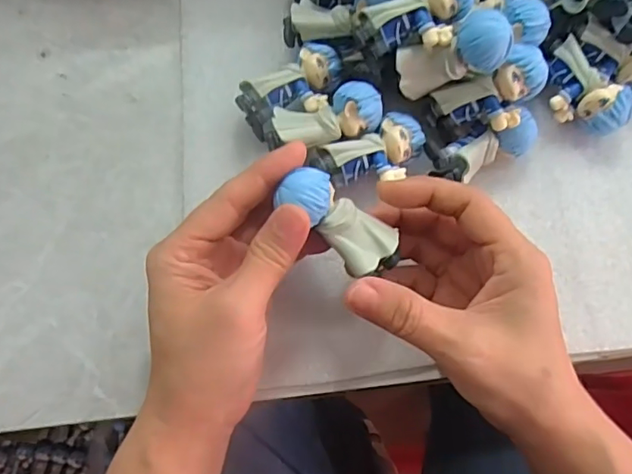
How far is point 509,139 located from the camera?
29.4cm

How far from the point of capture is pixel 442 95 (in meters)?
0.287

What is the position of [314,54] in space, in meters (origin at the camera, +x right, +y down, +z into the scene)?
(-0.001, -0.099, 0.297)

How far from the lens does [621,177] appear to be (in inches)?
12.14

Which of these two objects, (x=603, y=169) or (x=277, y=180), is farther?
(x=603, y=169)

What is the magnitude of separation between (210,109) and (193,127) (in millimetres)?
14

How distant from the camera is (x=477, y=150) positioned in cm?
28.6

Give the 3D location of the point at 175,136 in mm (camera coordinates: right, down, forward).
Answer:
(-80, -57, 312)

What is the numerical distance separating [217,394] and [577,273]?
0.196 metres

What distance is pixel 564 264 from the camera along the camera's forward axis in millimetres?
292

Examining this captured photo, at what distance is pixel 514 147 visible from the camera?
0.295 m

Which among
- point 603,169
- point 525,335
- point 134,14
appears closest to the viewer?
point 525,335

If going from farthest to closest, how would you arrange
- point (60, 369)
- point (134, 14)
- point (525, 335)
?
point (134, 14) → point (60, 369) → point (525, 335)

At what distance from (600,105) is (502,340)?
155 millimetres

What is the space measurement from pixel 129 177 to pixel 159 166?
1.8 centimetres

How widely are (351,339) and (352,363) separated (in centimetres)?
1.2

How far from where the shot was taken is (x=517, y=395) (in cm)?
22.2

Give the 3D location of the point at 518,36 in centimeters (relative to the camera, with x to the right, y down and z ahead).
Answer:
(10.6, -10.5, 28.7)

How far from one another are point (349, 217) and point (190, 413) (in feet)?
0.347

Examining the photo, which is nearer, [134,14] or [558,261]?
[558,261]

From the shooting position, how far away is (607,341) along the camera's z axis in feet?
0.910

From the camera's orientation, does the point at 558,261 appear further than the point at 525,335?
Yes

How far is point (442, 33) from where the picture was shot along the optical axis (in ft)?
0.873
